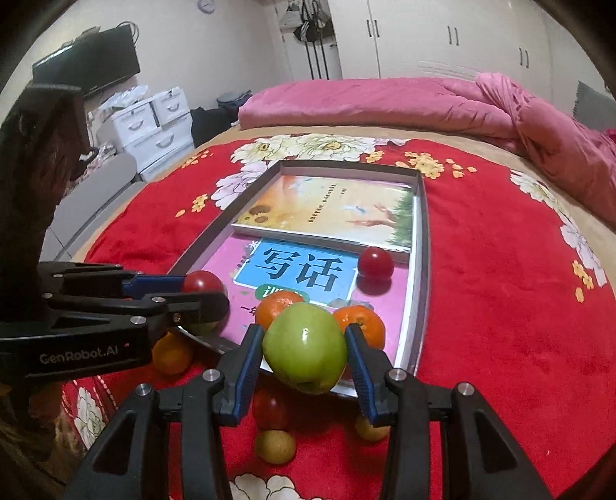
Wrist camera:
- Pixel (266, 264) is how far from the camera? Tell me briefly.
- The estimated depth of pixel (266, 264) from the camera is 24 centimetres.
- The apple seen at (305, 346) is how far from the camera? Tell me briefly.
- The estimated depth of the apple seen at (305, 346) from the camera is 10 centimetres.
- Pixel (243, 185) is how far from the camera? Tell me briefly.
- The estimated depth of pixel (243, 185) from the camera is 37 centimetres.
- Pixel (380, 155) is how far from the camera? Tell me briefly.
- The estimated depth of pixel (380, 155) from the camera is 37 centimetres.
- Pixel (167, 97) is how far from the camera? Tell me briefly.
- The estimated depth of pixel (167, 97) from the camera is 99 centimetres.
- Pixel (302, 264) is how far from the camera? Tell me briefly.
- The estimated depth of pixel (302, 264) from the camera is 23 centimetres.
